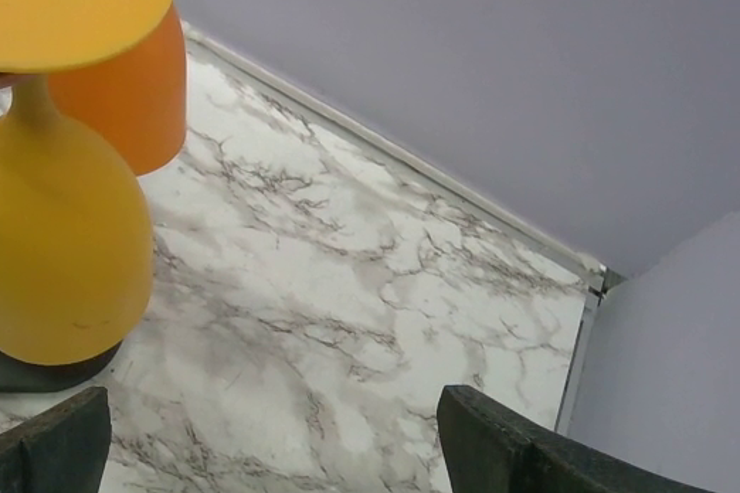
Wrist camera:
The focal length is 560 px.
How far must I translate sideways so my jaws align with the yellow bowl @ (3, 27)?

left by 5.5cm

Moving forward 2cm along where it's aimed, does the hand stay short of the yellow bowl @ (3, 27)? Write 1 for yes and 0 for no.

1

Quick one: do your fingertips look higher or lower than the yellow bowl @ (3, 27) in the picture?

lower

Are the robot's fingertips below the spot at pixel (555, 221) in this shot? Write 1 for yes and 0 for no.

1

